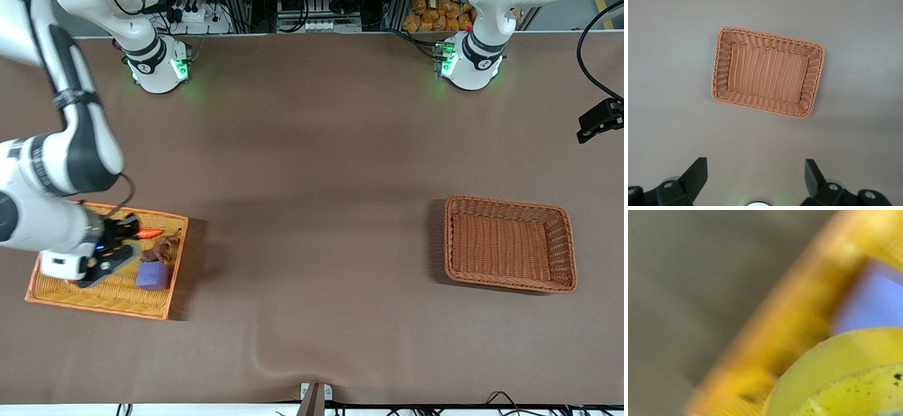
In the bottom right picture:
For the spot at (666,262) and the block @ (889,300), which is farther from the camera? The spot at (666,262).
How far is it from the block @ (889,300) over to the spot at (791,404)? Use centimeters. 18.8 cm.
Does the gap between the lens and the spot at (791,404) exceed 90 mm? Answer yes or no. Yes.
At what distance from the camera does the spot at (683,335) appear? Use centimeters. 39.1 cm.
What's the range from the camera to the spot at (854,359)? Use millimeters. 117 mm.
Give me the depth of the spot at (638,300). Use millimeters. 392 mm.
